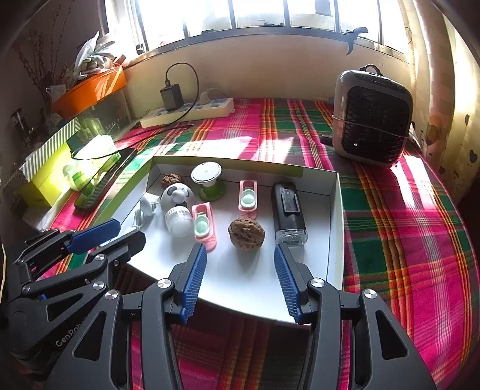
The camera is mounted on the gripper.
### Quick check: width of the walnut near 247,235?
2.9 centimetres

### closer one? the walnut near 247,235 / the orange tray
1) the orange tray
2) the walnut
2

